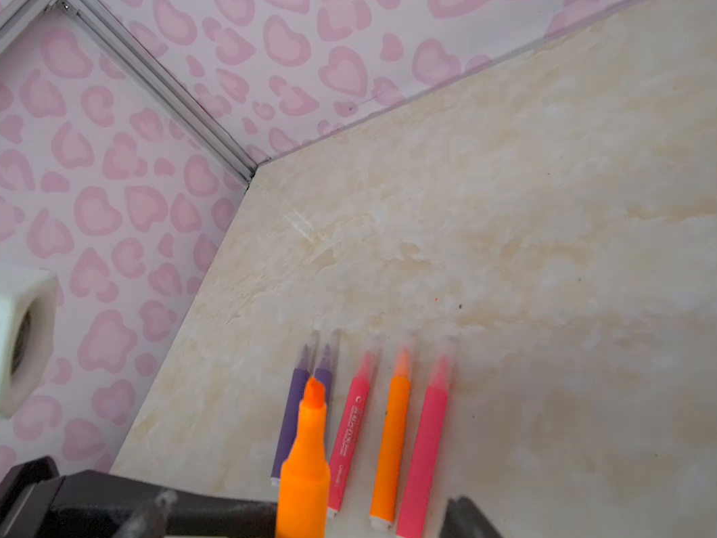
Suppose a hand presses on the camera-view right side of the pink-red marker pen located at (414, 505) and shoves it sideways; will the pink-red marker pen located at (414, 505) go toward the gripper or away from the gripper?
Toward the gripper.
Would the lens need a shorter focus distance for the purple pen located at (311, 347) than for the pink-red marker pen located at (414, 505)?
No.
